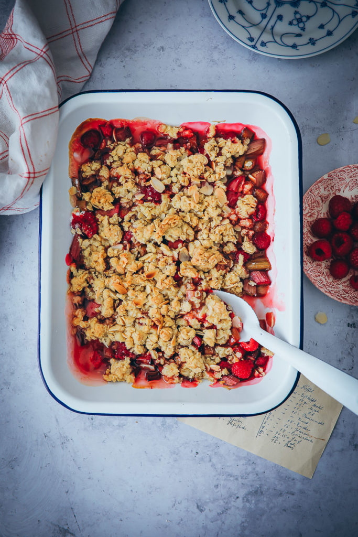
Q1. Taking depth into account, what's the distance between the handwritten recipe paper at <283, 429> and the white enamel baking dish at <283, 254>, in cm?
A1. Approximately 19.7 cm.

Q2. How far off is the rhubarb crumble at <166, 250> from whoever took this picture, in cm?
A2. Approximately 44.3 cm.

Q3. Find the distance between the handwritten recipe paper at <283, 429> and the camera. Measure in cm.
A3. Approximately 50.1 cm.

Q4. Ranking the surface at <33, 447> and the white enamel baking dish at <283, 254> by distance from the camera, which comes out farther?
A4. The surface at <33, 447>.

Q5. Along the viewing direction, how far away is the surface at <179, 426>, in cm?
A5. Approximately 49.7 cm.

